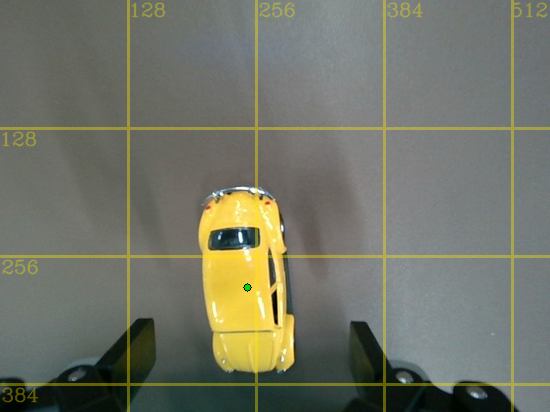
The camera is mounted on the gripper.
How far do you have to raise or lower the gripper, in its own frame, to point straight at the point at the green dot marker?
2.0 cm up.
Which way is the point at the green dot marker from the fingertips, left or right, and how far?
0.4 cm left.
